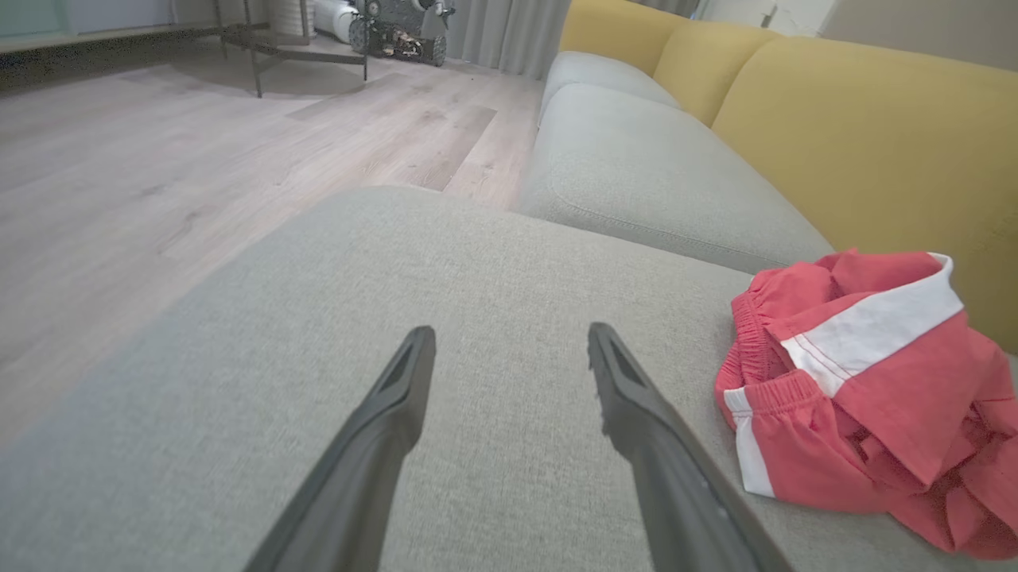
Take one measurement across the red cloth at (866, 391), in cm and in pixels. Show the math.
Actual size ≈ 15.8 cm
Endpoints: (866, 255), (866, 512)
Apparent size = 512 - 255 = 257 px
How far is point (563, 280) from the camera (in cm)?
34.5
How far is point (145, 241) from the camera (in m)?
0.815
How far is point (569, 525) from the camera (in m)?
0.189
